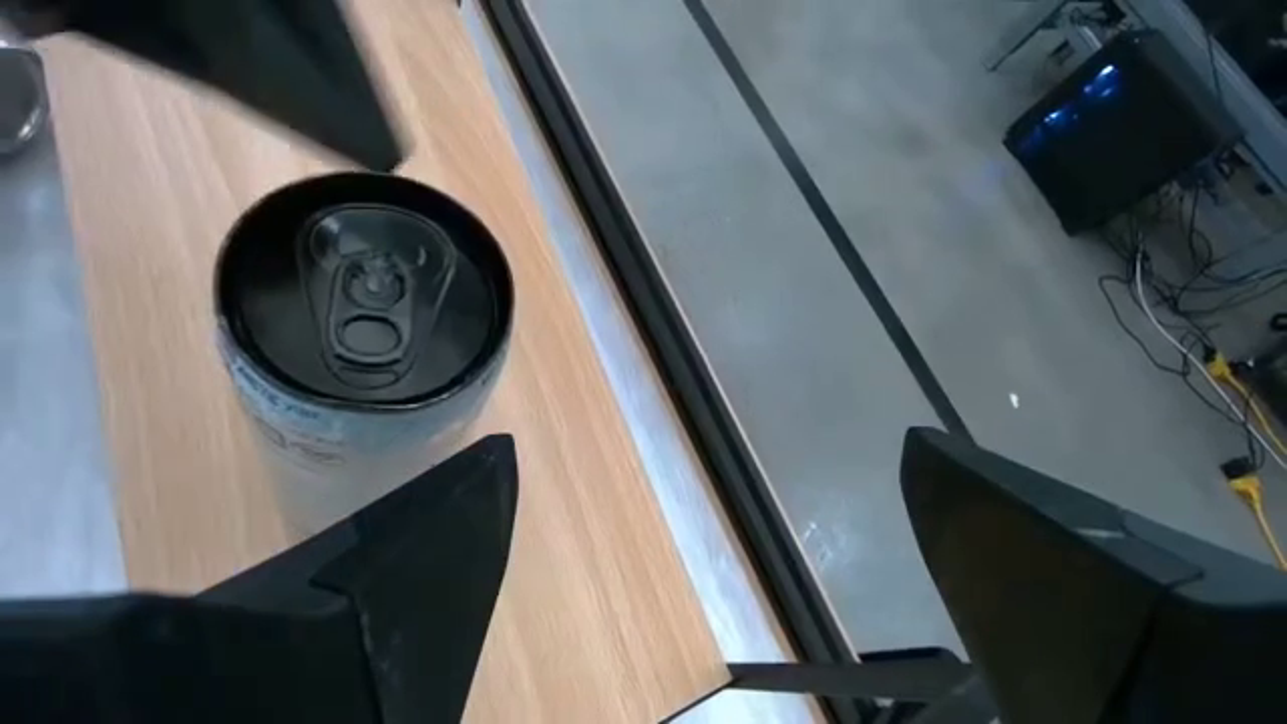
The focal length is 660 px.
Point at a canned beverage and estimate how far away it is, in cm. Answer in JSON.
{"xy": [364, 284], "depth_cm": 12.6}
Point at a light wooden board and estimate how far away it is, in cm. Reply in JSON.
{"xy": [600, 654], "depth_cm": 26.2}
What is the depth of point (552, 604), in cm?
26.3
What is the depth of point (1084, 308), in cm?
217.0
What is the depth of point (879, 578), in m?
1.397
